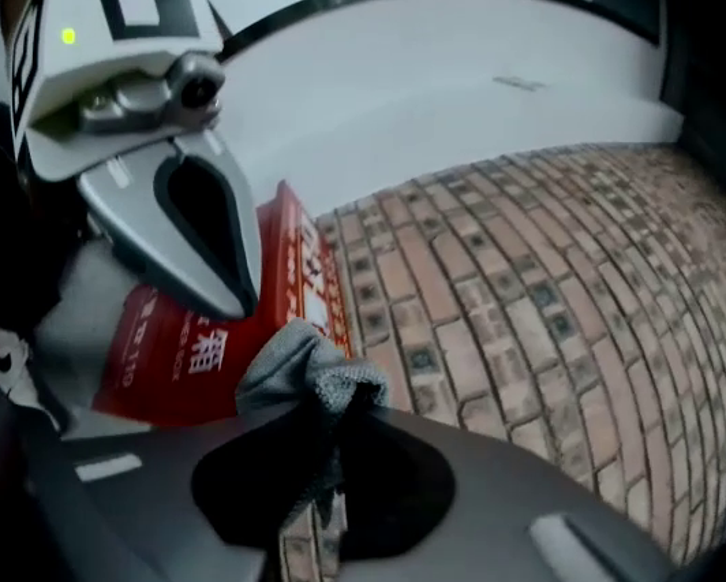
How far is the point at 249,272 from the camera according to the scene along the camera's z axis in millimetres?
106

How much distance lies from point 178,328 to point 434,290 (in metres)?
0.418

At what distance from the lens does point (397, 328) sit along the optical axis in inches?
13.92

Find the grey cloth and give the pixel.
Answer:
[303,368]

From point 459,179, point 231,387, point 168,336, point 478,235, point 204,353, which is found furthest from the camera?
point 459,179

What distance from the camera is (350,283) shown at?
1.419 ft

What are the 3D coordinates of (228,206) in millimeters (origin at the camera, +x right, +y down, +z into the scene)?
(-74, -49, 98)

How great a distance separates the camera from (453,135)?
1.619 ft

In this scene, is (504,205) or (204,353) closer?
(204,353)

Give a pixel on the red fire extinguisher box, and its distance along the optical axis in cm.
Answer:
(191, 354), 18.6 cm

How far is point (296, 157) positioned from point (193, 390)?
564 mm

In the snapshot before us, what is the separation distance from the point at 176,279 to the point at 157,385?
252mm

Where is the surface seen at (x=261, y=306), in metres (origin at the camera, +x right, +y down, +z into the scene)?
(-0.099, 0.015, 0.186)

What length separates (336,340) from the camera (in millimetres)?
290

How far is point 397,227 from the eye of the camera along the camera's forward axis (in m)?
0.477

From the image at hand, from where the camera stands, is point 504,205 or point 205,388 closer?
point 205,388

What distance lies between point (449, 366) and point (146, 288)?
65.3 cm

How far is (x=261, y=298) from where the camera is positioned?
188 millimetres

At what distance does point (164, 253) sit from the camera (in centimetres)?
6.2
